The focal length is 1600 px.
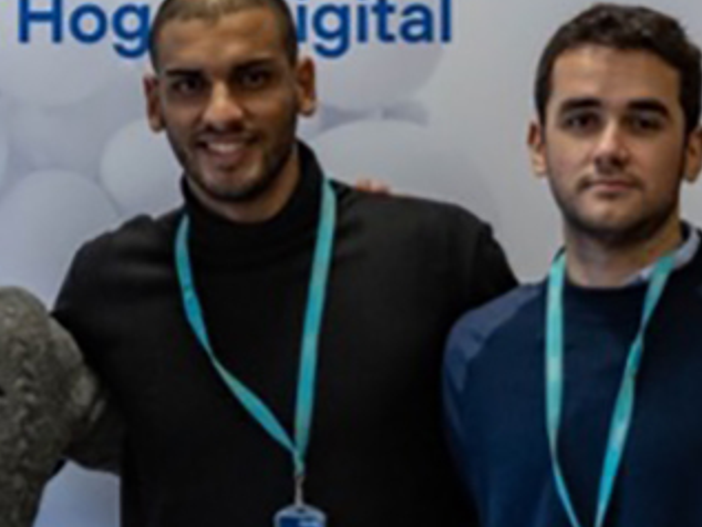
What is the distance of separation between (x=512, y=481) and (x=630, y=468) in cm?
16

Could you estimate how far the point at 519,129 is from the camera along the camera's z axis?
291cm

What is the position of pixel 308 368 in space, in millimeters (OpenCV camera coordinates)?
(-62, 151, 2320)

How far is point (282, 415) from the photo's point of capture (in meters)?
2.32

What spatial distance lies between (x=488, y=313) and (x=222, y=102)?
48 centimetres

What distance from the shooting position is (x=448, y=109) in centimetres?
289

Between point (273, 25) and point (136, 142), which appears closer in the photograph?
point (273, 25)

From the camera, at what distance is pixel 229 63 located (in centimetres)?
228

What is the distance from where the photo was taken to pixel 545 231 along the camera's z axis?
9.61 feet

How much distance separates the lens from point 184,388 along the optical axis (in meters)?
2.34

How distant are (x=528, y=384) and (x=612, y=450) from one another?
5.7 inches

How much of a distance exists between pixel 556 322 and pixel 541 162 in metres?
0.23

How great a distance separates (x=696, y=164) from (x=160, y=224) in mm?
808

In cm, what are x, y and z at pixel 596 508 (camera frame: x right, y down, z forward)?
(32, 32, 215)

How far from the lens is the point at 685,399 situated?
7.00ft

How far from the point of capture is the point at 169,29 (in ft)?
7.63

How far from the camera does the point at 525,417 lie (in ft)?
7.20

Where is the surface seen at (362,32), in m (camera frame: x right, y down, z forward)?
(0.02, -0.41, 2.86)

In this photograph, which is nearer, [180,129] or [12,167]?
[180,129]

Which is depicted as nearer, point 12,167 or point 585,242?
point 585,242

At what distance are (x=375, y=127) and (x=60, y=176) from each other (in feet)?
1.86
